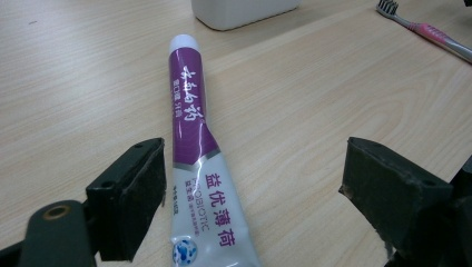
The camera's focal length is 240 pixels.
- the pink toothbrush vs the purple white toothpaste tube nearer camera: The purple white toothpaste tube.
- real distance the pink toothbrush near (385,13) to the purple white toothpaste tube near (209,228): 368 millimeters.
